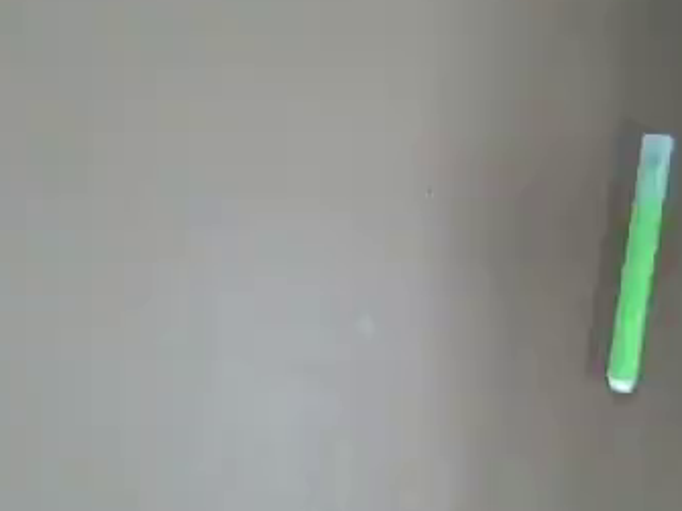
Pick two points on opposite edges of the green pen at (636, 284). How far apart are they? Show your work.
Physical size ≈ 13.4 cm
Edge pixels: (620, 392), (659, 134)
Apparent size = sqrt((659 - 620)^2 + (392 - 134)^2) = 261 px
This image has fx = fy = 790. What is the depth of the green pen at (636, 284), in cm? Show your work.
Distance from the camera = focal length * physical size / apparent size = 790 * 13.4 / 261 = 40.6 cm
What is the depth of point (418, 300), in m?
0.419
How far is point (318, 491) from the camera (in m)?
0.438
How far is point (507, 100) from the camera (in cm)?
40.1
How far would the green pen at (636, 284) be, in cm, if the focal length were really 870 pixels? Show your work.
Distance from the camera = focal length * physical size / apparent size = 870 * 13.4 / 261 = 44.7 cm
